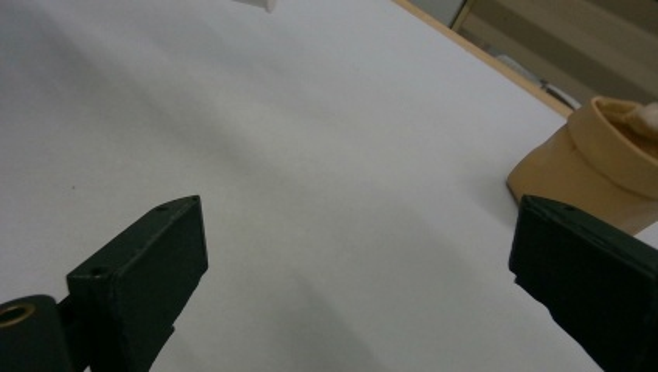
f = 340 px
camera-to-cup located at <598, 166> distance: 17.8cm
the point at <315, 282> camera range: 15.5cm
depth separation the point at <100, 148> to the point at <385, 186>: 4.0cm
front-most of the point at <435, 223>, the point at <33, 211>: the point at <33, 211>
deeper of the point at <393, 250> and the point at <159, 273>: the point at <393, 250>
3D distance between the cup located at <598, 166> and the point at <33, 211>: 27.0cm
